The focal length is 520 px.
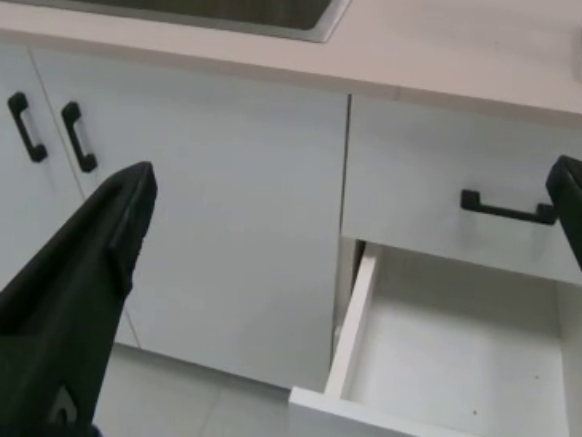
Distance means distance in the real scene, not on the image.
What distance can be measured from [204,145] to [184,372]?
603mm

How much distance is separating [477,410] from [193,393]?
0.576m

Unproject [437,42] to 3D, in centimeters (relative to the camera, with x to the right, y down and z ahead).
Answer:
(16.6, -19.9, 58.0)

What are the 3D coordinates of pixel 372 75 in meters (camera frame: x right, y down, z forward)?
(0.082, -0.143, 0.518)

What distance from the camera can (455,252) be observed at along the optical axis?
0.643 m

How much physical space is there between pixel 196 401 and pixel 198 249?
1.366 feet

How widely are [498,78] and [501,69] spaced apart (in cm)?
2.3

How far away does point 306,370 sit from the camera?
90.6cm

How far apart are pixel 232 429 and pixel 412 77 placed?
768 millimetres

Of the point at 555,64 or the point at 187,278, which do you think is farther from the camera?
the point at 187,278

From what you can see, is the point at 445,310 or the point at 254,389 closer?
the point at 445,310

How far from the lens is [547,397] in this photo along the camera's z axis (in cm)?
70.3

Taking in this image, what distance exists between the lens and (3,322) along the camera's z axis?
0.084 metres

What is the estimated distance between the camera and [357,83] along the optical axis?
51.4 centimetres

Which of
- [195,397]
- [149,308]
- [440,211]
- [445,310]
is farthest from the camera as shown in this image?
[195,397]

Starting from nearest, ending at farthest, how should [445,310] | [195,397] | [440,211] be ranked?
[440,211] → [445,310] → [195,397]

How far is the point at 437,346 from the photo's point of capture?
2.497 feet

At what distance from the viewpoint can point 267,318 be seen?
0.837 meters

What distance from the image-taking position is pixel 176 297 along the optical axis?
34.27 inches

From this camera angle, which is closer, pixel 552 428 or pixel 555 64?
pixel 555 64

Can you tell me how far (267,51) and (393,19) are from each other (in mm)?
177

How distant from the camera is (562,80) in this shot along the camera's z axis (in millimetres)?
514

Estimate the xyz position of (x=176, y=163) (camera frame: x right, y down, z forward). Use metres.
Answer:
(-0.146, -0.070, 0.676)
